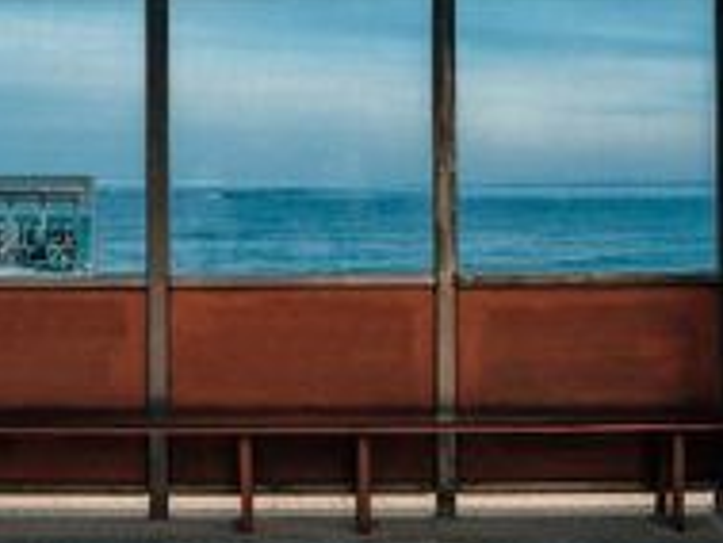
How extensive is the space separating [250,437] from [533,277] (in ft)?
5.38

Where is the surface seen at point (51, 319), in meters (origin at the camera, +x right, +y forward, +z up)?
(-1.57, 7.60, -0.24)

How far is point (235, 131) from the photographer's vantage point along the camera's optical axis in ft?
25.2

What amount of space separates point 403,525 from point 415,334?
37.4 inches

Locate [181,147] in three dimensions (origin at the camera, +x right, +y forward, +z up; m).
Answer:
(-0.90, 7.58, 0.62)

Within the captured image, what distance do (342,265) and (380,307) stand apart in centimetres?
29

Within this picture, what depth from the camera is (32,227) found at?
7620mm

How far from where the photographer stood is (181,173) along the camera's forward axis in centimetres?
761

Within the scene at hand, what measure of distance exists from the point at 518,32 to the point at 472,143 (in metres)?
0.61

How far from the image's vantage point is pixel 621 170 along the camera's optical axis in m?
7.97

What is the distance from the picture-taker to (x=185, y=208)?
767cm

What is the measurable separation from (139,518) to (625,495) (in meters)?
2.71

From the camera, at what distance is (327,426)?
7.35 m

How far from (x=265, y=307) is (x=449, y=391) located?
1.01 m

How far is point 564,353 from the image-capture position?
25.8ft

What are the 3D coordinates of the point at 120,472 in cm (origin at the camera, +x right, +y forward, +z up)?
(-122, 763, -101)

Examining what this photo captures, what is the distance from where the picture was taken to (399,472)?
783 centimetres

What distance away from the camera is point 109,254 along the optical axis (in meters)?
7.64
